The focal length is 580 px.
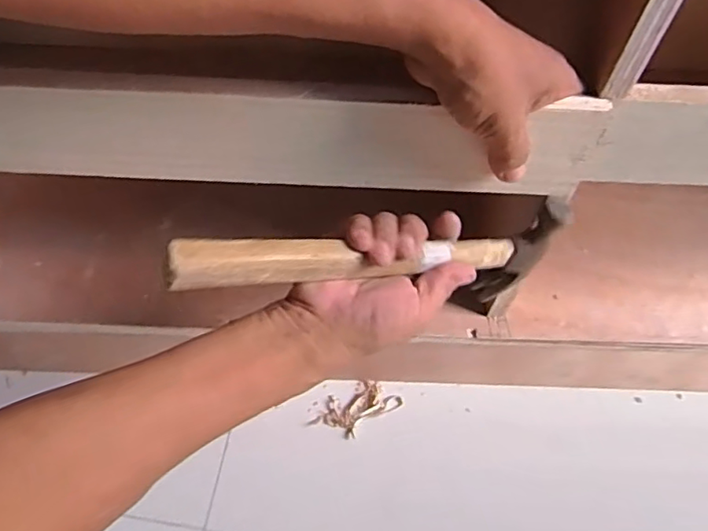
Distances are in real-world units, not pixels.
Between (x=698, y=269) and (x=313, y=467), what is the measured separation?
19.08 inches

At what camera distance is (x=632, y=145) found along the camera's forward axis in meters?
0.424

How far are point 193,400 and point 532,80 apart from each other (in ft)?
0.921

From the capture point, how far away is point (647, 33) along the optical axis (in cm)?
34.6

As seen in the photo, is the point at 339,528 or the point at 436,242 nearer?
the point at 436,242

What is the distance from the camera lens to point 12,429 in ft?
1.041

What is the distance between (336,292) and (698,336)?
0.437 m

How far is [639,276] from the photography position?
0.672 metres

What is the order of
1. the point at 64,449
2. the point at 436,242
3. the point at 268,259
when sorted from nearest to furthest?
the point at 64,449 < the point at 268,259 < the point at 436,242

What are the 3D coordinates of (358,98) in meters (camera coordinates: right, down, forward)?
(0.002, -0.109, 0.374)

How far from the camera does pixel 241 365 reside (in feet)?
1.246

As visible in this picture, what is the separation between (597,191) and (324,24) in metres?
0.547

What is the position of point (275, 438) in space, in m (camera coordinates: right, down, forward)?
(-0.088, 0.190, 0.656)

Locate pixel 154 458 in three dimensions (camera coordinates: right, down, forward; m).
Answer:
(-0.118, 0.113, 0.348)

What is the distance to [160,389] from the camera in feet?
1.172

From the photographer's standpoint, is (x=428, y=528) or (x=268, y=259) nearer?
(x=268, y=259)

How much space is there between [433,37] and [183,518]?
0.522 m

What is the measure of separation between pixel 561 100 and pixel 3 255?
1.901ft

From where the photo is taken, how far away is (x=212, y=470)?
0.631 meters

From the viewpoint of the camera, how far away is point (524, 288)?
0.640 metres

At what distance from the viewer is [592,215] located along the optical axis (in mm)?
710

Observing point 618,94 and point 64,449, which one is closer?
point 64,449

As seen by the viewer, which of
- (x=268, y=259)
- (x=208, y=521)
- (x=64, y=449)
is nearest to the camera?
(x=64, y=449)
